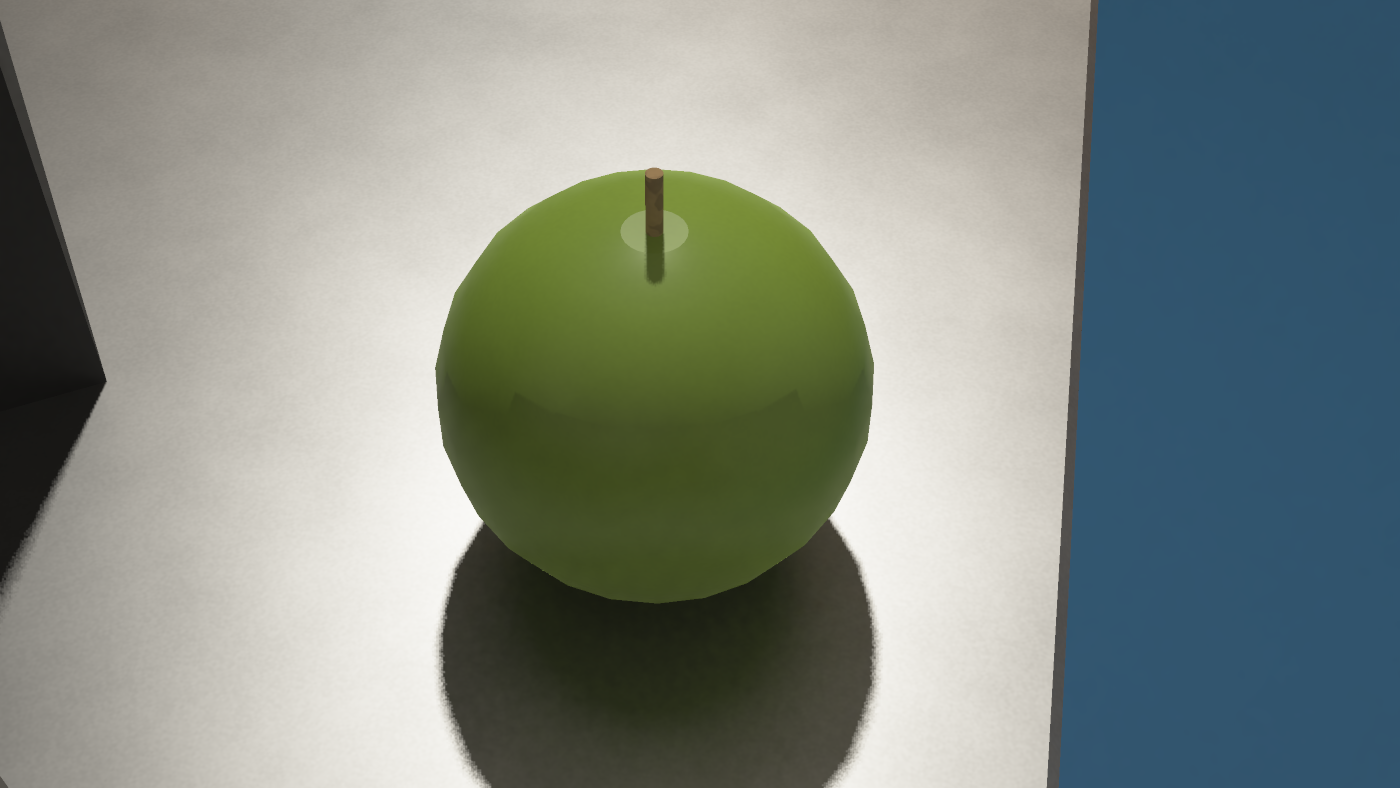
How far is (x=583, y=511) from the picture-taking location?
0.229 meters

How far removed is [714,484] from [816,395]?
0.019 meters

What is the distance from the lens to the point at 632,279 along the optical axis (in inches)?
8.98

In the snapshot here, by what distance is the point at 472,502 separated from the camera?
0.248 m

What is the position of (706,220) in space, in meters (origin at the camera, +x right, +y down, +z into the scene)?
(0.001, -0.024, 0.236)

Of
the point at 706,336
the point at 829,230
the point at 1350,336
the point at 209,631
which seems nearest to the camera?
the point at 706,336

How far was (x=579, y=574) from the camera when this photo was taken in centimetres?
24.1

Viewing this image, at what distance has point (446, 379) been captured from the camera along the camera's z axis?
24.1 cm

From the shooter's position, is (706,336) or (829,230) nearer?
(706,336)

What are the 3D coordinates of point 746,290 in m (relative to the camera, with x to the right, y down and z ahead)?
(0.006, -0.014, 0.230)

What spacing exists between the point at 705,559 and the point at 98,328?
13.6 cm

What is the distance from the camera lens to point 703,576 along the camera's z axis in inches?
9.40

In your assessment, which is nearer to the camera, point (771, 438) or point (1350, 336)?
point (771, 438)

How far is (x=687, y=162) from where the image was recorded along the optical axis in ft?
1.124

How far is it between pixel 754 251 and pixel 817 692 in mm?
68

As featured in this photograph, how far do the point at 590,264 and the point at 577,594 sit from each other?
6.1 centimetres

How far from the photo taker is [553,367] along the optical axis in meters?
0.226

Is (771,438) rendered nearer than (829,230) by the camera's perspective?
Yes

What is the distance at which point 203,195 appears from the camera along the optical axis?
0.333 metres

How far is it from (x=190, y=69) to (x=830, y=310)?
18.9 centimetres

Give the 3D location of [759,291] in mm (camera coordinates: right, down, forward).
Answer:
(8, -14, 230)

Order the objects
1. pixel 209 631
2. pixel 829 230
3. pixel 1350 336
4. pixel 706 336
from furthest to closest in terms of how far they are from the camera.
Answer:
pixel 1350 336, pixel 829 230, pixel 209 631, pixel 706 336

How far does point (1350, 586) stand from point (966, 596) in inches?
44.68
